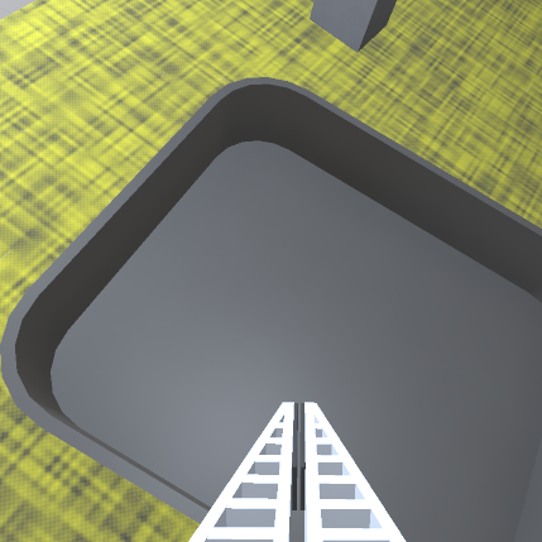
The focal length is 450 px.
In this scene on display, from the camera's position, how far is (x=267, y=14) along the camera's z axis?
0.397 meters

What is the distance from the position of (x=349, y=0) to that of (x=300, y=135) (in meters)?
0.138

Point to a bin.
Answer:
(336, 316)

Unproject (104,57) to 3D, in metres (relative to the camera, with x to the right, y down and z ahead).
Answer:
(-0.122, -0.156, 0.348)

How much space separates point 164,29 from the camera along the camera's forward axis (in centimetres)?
37.0

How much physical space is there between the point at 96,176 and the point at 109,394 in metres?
0.144

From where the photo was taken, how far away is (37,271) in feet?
0.893

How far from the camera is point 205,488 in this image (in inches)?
9.15

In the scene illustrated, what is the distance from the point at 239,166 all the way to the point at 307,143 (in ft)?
0.166

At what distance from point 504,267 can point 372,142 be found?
0.429ft

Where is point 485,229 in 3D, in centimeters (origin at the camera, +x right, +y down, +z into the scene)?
(14.4, -2.8, 29.2)

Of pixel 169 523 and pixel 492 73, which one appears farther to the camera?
pixel 492 73

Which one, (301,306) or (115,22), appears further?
(115,22)

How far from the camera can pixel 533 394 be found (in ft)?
0.926

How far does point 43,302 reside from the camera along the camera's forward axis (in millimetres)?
218

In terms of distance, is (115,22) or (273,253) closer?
(273,253)

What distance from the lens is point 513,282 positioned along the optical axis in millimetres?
316

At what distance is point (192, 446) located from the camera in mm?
240
